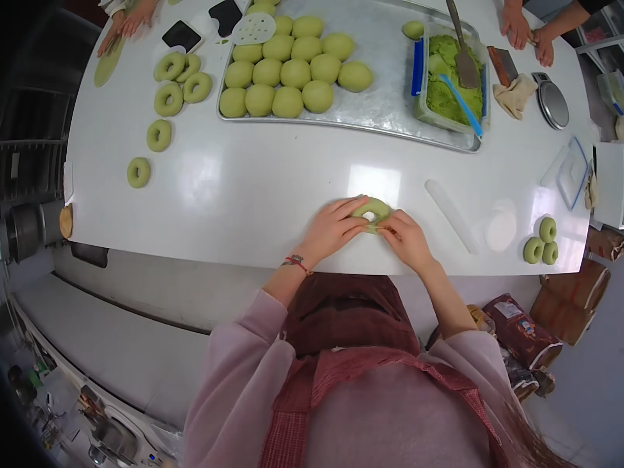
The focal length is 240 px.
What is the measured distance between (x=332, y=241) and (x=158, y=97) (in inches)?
20.93

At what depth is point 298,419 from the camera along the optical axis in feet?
0.578

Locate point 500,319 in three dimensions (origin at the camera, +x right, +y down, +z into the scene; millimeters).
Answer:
(1190, 561, 1113)

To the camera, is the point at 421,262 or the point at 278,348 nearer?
the point at 278,348

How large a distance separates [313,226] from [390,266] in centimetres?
20.0

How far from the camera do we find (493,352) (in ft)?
0.856

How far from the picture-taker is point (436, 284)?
377 mm

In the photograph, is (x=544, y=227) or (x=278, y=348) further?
(x=544, y=227)

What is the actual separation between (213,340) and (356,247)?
1.097 ft

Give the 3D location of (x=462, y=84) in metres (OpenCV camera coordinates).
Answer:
(0.287, -0.303, 0.337)

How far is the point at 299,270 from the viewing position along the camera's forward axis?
0.422m

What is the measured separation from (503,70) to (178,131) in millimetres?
845

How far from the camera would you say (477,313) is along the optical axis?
1239 mm

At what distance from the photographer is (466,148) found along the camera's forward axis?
43.3 cm

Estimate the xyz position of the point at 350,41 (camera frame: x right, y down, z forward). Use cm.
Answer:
(6.5, -40.4, 37.9)

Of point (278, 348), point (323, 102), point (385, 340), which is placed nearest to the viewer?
point (278, 348)

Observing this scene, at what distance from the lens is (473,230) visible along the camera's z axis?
47.0 centimetres

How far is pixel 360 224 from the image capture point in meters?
0.457

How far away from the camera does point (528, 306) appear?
52.41 inches

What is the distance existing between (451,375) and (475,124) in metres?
0.440

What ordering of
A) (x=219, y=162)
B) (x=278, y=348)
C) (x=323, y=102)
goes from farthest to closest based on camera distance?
(x=219, y=162), (x=323, y=102), (x=278, y=348)

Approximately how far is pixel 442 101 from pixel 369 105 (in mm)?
155
